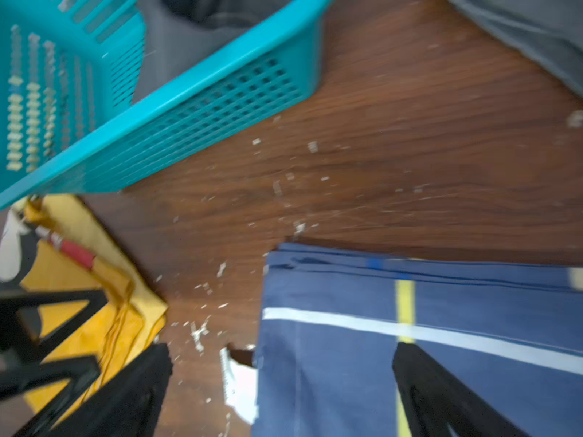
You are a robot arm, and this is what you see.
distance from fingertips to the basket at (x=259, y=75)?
I estimate 14.9 centimetres.
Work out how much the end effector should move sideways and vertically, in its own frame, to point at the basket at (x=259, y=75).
Go 0.5 centimetres left and 9.5 centimetres up.
